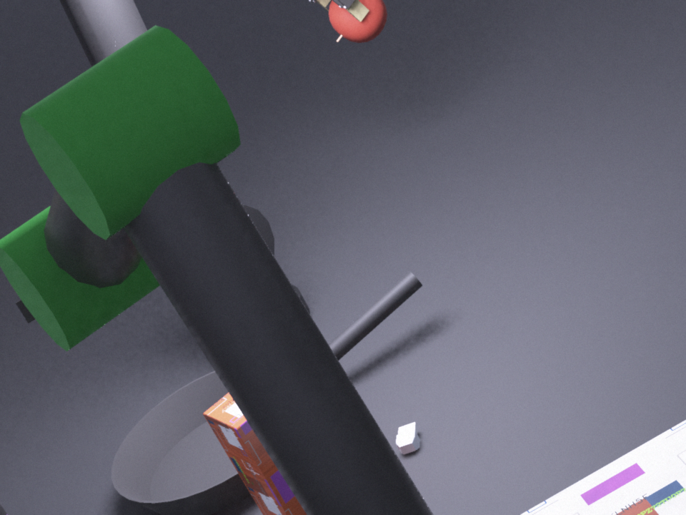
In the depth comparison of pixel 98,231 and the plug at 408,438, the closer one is pixel 98,231.
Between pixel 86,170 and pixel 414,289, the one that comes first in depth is pixel 86,170.
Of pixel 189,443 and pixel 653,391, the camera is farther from pixel 189,443.
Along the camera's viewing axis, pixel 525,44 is 8.7 ft out.
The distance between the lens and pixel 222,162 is 9.1 ft.
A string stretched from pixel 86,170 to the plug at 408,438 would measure 2.7 ft.
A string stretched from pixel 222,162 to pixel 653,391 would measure 3.7 ft.
